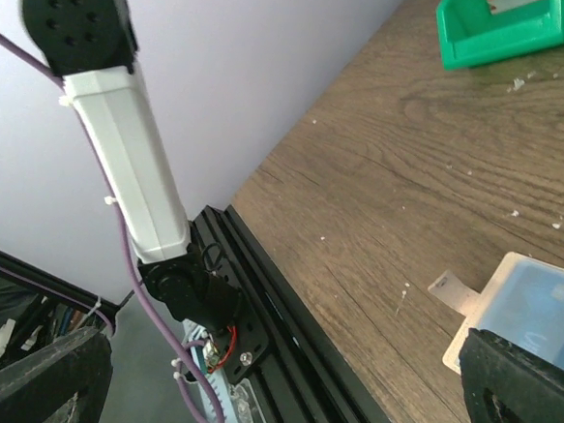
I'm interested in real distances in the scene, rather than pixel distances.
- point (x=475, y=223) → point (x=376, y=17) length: 56 cm.
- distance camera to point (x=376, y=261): 39 cm.
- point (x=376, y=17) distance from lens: 74 cm.
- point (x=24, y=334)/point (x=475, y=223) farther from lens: Point (x=24, y=334).
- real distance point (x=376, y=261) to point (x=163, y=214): 22 cm.
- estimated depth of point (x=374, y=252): 40 cm.
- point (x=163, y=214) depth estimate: 37 cm.
